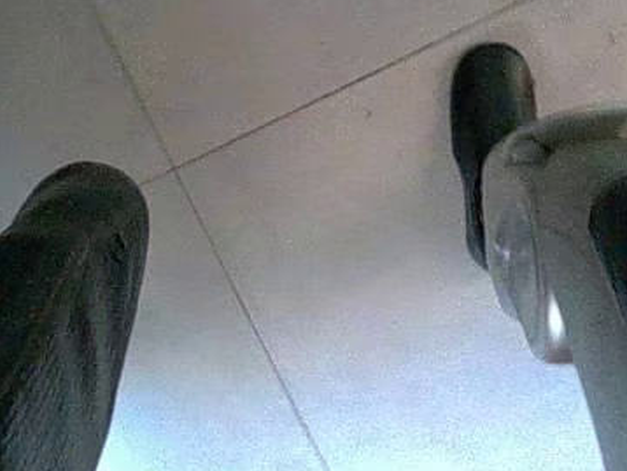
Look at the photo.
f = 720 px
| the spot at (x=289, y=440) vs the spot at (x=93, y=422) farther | the spot at (x=289, y=440) |
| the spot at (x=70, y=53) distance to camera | 62.7 cm |
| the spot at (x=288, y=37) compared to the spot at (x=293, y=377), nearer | the spot at (x=288, y=37) |
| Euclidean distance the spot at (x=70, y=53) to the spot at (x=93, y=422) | 60.8 cm |
